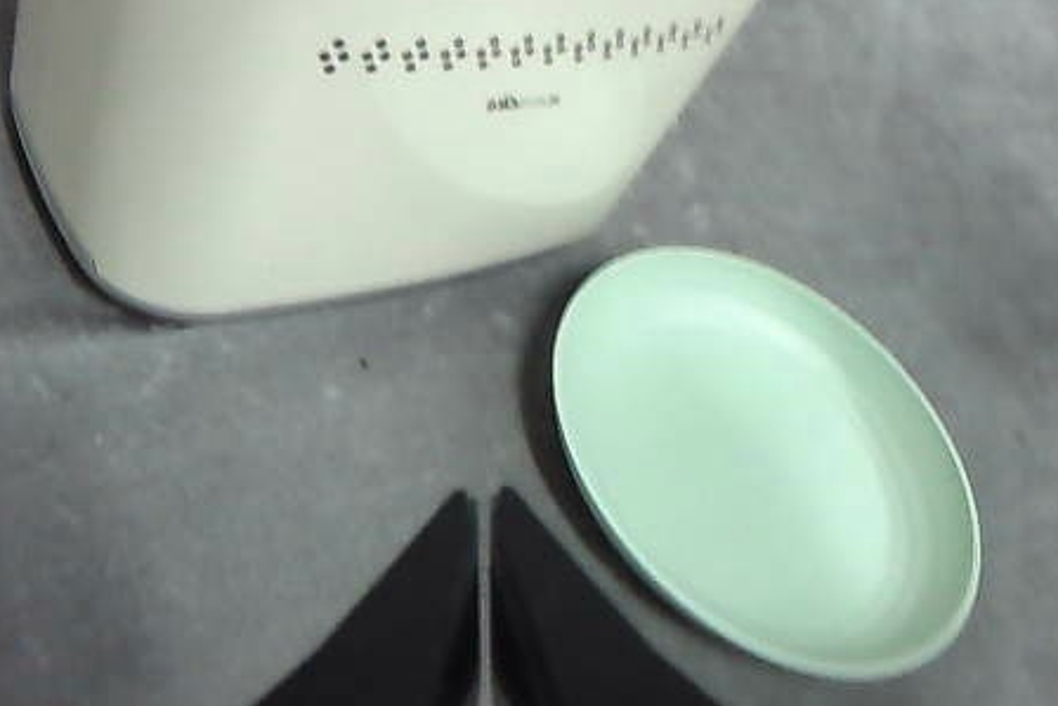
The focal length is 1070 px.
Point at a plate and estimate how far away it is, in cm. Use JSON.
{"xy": [763, 461], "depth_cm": 47.4}
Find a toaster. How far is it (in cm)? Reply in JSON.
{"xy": [303, 83], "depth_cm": 30.8}
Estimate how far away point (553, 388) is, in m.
0.42
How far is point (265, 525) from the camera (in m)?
0.37
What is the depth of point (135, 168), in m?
0.34
